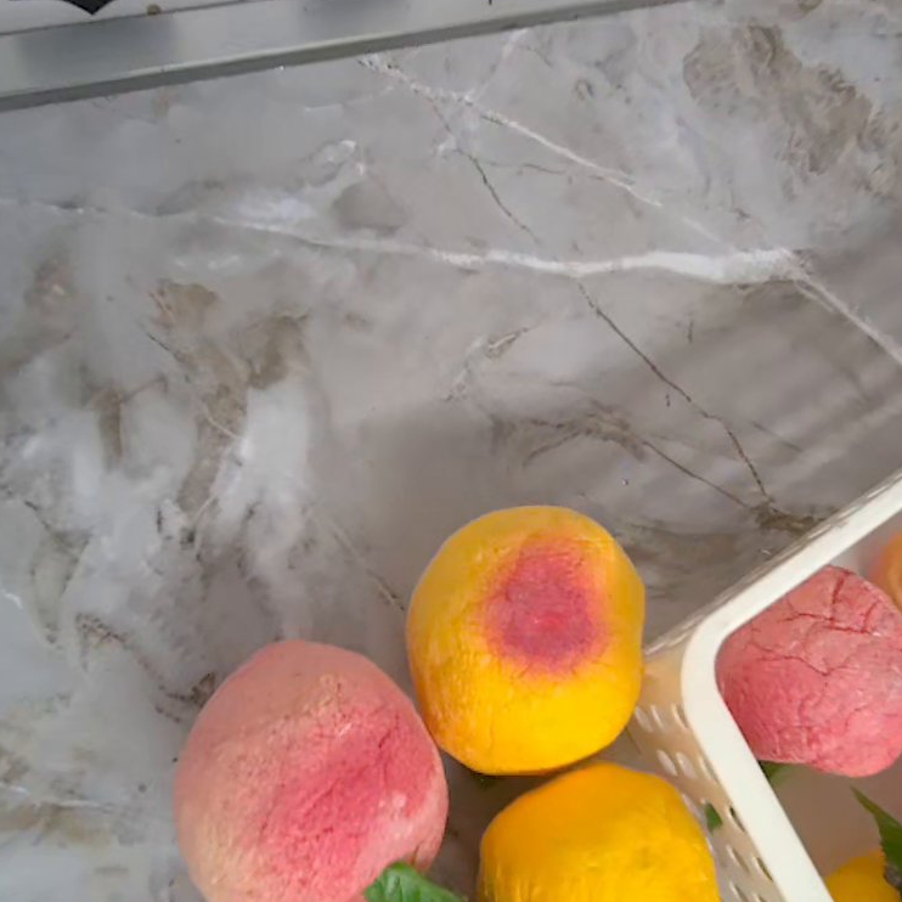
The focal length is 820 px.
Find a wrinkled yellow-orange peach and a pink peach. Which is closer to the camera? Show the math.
Wrinkled yellow-orange peach: pixel (528, 599), depth: about 20.9 cm
Pink peach: pixel (819, 670), depth: about 23.3 cm
Compare the depths: 20.9 < 23.3
Closer: wrinkled yellow-orange peach
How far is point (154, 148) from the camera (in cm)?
26.9
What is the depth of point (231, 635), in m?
0.250
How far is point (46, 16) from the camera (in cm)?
28.3
